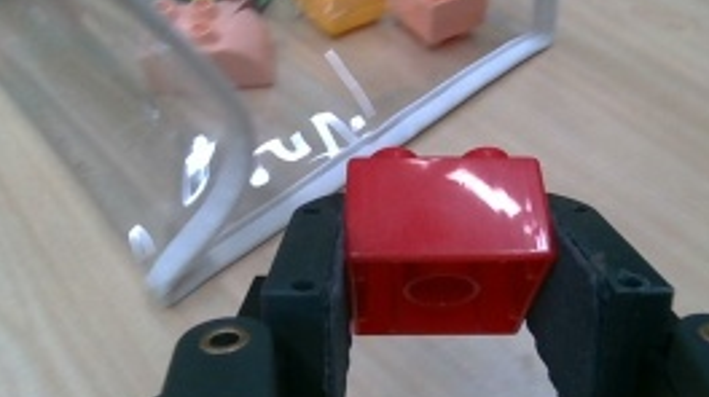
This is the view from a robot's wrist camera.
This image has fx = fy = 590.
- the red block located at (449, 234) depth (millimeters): 86
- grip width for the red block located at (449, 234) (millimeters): 30
